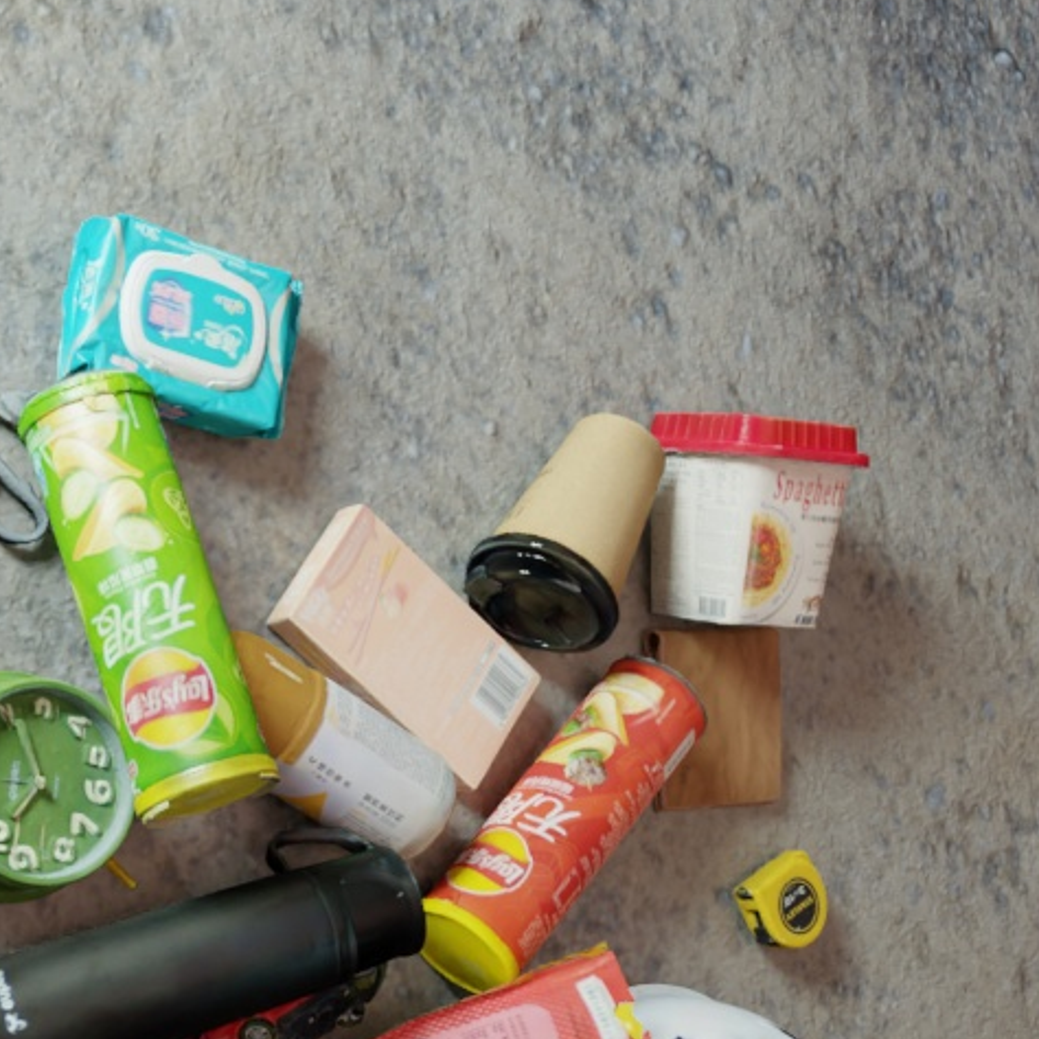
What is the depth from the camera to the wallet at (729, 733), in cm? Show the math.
Opposite edges: (710, 628), (710, 808)
True size across the view ~ 11.3 cm
Size in the image = 808 - 628 = 180 px
Focal length ~ 2010 px
Depth = focal length * true size / size in the image = 2010 * 11.3 / 180 = 126.2 cm
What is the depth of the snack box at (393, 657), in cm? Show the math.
Opposite edges: (306, 557), (535, 752)
True size across the view ~ 17.0 cm
Size in the image = sqrt((535 - 306)**2 + (752 - 557)**2) = 301 px
Depth = focal length * true size / size in the image = 2010 * 17.0 / 301 = 113.5 cm
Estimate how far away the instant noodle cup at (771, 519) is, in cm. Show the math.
Opposite edges: (649, 519), (841, 519)
True size across the view ~ 11.7 cm
Size in the image = 841 - 649 = 192 px
Depth = focal length * true size / size in the image = 2010 * 11.7 / 192 = 122.5 cm
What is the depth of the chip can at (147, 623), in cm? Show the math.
Opposite edges: (78, 373), (210, 811)
True size across the view ~ 22.3 cm
Size in the image = sqrt((210 - 78)**2 + (811 - 373)**2) = 457 px
Depth = focal length * true size / size in the image = 2010 * 22.3 / 457 = 98.1 cm
